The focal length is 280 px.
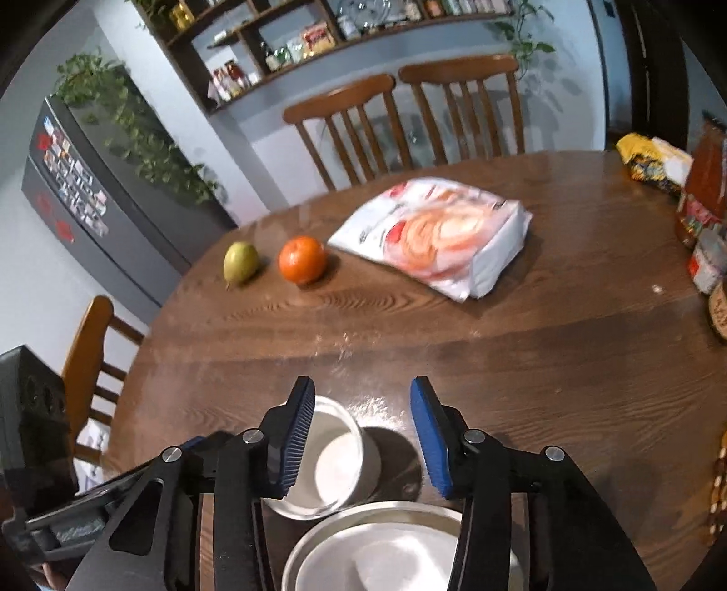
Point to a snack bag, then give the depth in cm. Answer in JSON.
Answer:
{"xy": [436, 234], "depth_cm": 23.7}

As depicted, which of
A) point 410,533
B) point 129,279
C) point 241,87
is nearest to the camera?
point 410,533

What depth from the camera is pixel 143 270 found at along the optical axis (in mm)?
1042

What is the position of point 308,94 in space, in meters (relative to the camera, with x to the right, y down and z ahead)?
(-0.222, -0.914, 0.913)

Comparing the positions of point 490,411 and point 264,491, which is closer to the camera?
point 264,491

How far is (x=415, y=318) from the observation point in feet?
0.854

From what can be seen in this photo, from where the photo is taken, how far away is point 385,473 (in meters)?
0.187

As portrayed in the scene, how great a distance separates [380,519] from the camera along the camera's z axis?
12.1 cm

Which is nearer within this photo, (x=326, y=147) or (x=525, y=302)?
(x=525, y=302)

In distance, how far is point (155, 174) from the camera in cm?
85.1

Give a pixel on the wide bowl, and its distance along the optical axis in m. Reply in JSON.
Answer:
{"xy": [377, 550], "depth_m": 0.116}

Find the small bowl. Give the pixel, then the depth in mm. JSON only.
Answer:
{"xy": [336, 459], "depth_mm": 199}

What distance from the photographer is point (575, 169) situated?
29.7cm

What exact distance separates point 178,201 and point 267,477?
135.8 cm

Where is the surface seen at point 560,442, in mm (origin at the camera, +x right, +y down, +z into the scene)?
(143, 95, 148)

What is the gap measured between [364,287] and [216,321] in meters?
0.237

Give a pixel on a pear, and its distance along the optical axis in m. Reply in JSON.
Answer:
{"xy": [240, 262], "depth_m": 0.377}

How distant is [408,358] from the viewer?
23.9 cm

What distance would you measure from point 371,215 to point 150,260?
1.147 m

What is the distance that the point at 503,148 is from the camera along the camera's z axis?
0.980m

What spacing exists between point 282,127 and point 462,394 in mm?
1315
